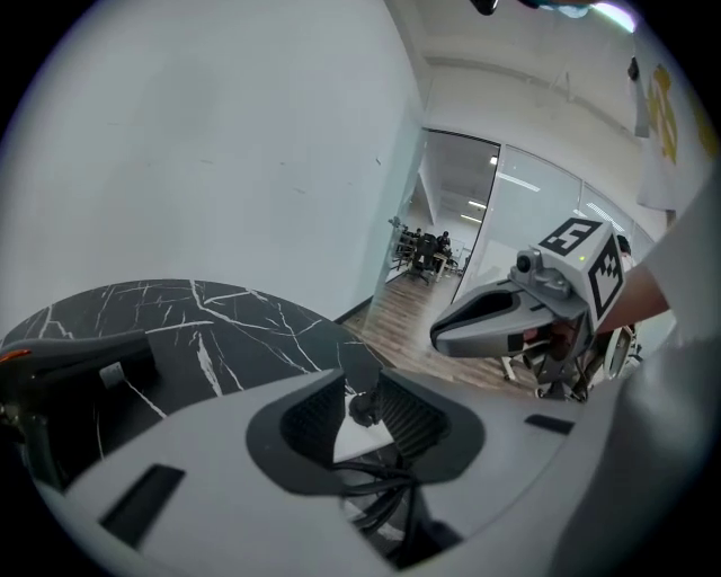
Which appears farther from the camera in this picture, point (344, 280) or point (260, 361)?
point (344, 280)

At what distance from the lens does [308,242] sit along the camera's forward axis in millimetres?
781

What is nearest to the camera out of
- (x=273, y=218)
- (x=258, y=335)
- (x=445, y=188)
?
(x=258, y=335)

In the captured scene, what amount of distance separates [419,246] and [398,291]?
1.135 meters

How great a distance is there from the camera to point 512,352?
0.097 metres

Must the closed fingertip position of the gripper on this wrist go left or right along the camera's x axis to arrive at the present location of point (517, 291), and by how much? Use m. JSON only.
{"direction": "right", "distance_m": 0.147}

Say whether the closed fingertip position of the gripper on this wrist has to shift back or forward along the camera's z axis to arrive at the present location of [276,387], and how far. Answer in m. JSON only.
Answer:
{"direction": "back", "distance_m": 0.049}

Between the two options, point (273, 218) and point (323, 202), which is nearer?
point (273, 218)

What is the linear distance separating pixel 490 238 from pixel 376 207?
4.043 ft

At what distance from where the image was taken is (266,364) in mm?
188

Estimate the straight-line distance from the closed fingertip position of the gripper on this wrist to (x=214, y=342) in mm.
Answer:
224

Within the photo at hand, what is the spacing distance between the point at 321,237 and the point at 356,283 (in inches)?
26.72

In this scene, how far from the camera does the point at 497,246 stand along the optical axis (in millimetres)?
1448

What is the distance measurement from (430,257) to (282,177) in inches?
123.39

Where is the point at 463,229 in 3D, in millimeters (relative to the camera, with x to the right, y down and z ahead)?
(2170, -1244, 3197)

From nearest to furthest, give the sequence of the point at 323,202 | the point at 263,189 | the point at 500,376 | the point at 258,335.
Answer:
the point at 258,335 → the point at 263,189 → the point at 323,202 → the point at 500,376

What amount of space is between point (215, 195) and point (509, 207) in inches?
85.67

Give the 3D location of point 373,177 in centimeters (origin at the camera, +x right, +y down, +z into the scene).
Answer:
(8.3, -75.4, 104.1)

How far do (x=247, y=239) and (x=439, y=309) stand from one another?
2.485 meters

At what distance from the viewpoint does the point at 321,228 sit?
82.2 cm

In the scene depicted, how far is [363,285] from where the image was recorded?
5.362 feet

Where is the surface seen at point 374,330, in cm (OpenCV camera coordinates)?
(12.5, 40.7, 157.7)

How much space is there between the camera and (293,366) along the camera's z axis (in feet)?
0.655

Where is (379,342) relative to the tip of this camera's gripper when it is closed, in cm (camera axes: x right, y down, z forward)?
(14.6, 41.9, 132.5)

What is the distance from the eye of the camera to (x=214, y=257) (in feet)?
1.374

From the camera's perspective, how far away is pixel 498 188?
4.317 feet

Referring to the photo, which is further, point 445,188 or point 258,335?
point 445,188
